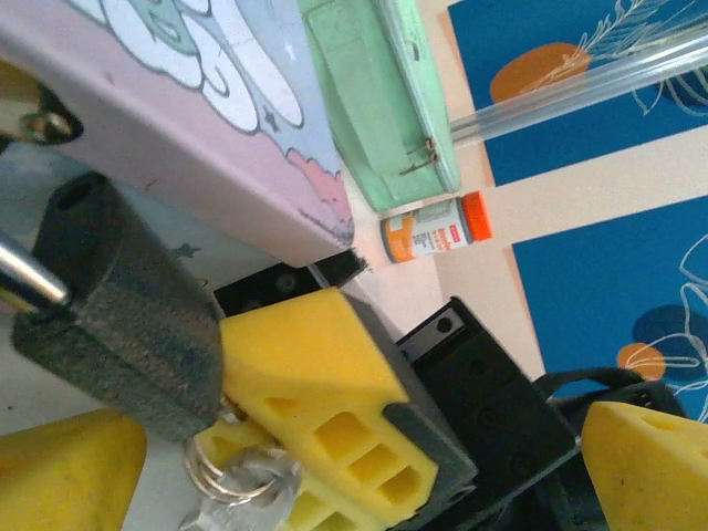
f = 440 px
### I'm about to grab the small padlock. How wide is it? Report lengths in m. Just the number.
0.030

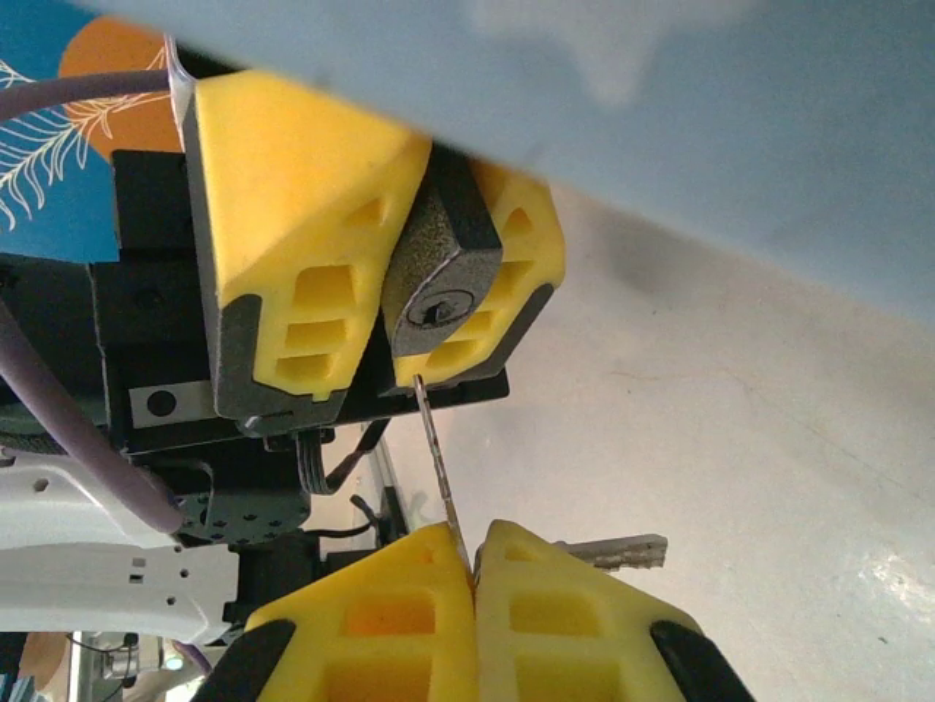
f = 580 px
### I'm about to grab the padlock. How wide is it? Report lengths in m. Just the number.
0.015

